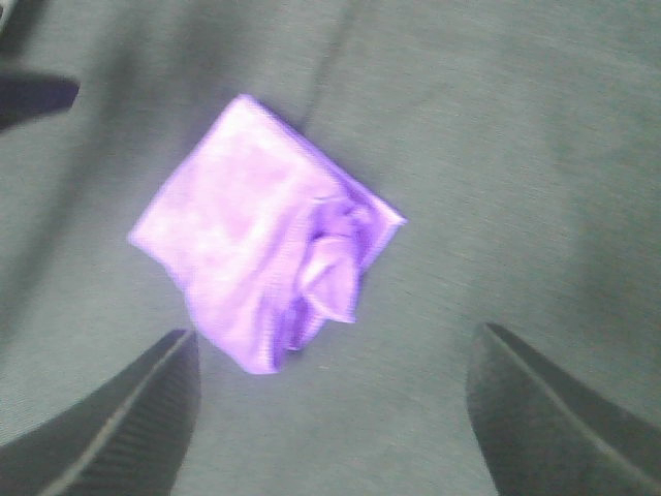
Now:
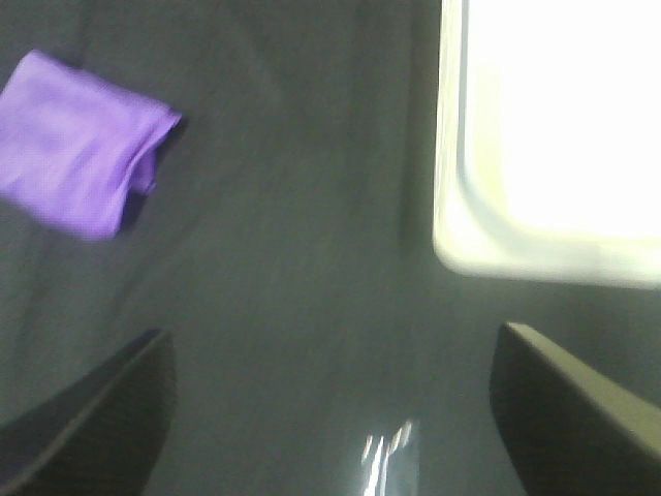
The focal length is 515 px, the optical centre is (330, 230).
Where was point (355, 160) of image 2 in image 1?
out of view
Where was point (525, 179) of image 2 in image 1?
out of view
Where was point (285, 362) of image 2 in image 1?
out of view
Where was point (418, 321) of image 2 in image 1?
out of view
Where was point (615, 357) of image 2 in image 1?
out of view
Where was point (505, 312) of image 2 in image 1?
out of view
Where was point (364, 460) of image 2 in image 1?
out of view
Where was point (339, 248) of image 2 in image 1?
out of view
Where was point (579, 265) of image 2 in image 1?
out of view
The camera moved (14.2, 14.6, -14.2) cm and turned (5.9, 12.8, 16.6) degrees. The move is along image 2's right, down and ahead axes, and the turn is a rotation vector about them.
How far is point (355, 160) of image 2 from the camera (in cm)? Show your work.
Same point in image 1: out of view, so can't triangulate
Depth ~ 48.6 cm
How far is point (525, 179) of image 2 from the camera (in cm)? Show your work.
Same point in image 1: out of view, so can't triangulate
Depth ~ 47.4 cm
